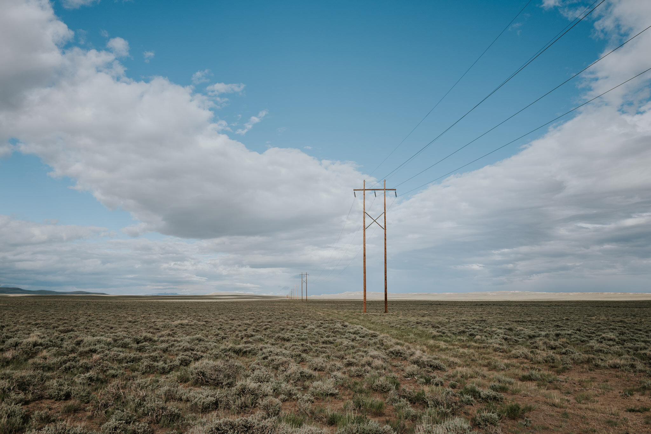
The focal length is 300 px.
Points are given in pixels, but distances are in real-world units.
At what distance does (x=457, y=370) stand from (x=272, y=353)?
770 cm

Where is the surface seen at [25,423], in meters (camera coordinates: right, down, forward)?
(-6.37, 4.39, 6.39)

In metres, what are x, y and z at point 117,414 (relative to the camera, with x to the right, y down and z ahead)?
(-4.61, 4.37, 6.68)

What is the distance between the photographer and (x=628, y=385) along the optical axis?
999 centimetres

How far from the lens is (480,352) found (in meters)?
14.9

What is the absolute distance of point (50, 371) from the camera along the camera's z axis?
10.2 m

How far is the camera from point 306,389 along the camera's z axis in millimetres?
9133

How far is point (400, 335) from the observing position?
1964cm

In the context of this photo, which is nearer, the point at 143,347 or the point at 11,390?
the point at 11,390

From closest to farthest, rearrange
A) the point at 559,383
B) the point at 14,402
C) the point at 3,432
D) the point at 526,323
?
the point at 3,432, the point at 14,402, the point at 559,383, the point at 526,323

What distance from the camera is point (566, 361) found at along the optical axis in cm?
1297

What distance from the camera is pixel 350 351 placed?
1430cm

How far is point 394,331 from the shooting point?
21.8 metres

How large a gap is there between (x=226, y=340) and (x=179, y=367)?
6029 millimetres

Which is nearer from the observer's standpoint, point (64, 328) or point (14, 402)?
point (14, 402)

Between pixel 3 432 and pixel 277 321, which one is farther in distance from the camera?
pixel 277 321

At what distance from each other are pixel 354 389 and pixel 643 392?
29.0 ft

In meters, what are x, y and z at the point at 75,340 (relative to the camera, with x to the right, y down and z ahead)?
(-12.66, 6.24, 15.25)

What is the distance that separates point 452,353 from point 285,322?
621 inches

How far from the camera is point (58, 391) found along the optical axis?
8.08 metres

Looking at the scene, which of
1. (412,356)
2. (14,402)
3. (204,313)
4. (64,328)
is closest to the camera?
(14,402)

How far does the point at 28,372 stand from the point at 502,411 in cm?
1367

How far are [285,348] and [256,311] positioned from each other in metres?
31.1
